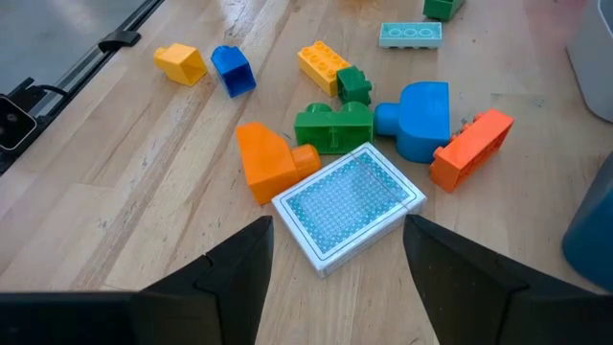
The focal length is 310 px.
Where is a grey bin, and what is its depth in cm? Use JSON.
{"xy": [590, 47], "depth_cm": 25.9}
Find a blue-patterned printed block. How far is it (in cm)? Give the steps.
Location: (403, 34)
Edge pixels: (380, 35), (442, 35)
Apparent span = 442 - 380 = 62 px
Real span ≈ 6.4 cm
Distance = focal length × real span / apparent span = 310 × 6.4 / 62 = 32.0 cm
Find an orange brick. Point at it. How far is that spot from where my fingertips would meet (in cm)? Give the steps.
Where the fingertips would meet: pixel (338, 226), depth ≈ 10.9 cm
Orange brick: pixel (471, 148), depth ≈ 21.8 cm
Ahead = object depth - fingertip depth = 21.8 - 10.9 = 10.9 cm
Right of the fingertips ≈ 10.5 cm
Down from the fingertips ≈ -3.6 cm
Total distance = √(ahead² + right² + down²) = √(10.9² + 10.5² + (-3.6)²) = 15.6 cm
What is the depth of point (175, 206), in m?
0.26
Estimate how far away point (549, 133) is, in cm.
25.0
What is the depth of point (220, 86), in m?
0.35
